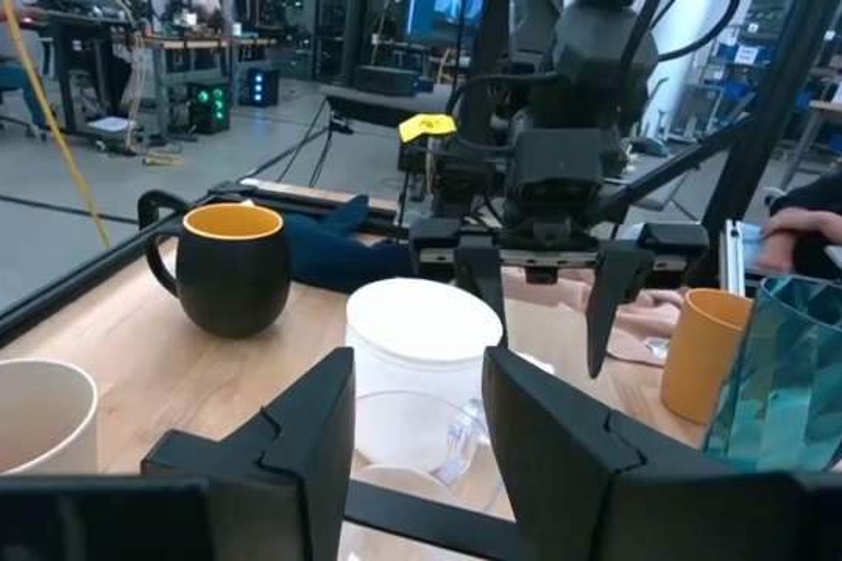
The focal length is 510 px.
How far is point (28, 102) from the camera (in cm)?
398.1
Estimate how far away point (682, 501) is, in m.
0.05
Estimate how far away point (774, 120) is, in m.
0.62
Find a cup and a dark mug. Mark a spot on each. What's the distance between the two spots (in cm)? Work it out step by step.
Cup: pixel (711, 321), depth ~ 40.7 cm
Dark mug: pixel (231, 285), depth ~ 43.6 cm
Offset across the image ~ 39.9 cm
Depth offset = 43.6 - 40.7 = 2.9 cm
Total distance = sqrt(offset across the image**2 + depth offset**2) = sqrt(39.9**2 + 2.9**2) = 40.0 cm
